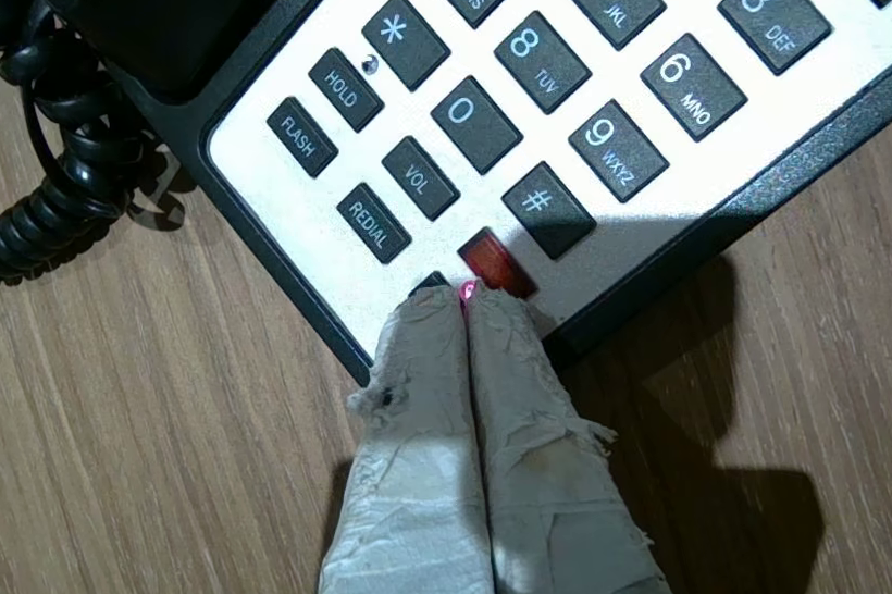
How far does the keys lie from the point of view of this shot? Round it. 12 centimeters
Could you estimate how far the lit red key is from the camera? Round it. 13 centimeters
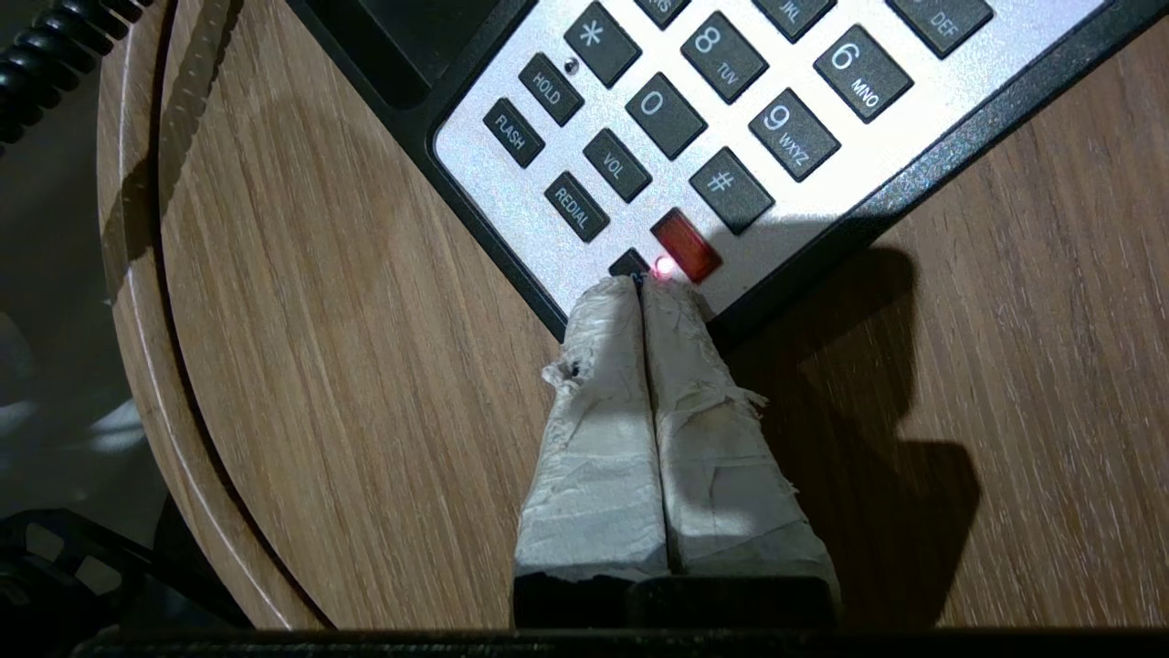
How far does the lit red button lie from the point of view of this shot? Round it. 12 centimeters
Could you estimate how far the small grey rectangular keys is from the camera? Round it. 12 centimeters
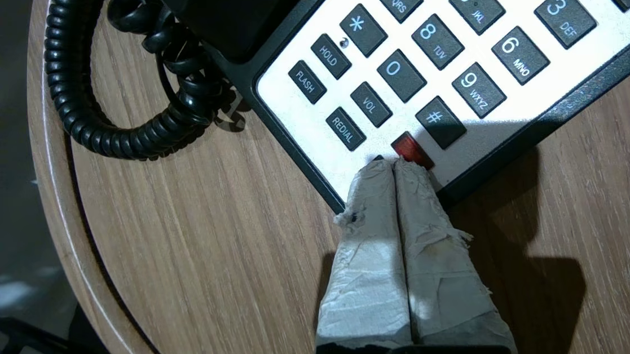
How far does the keys lie from the point of view of this shot? Round it. 11 centimeters
Could you estimate how far the small red key is from the camera? Round it. 12 centimeters
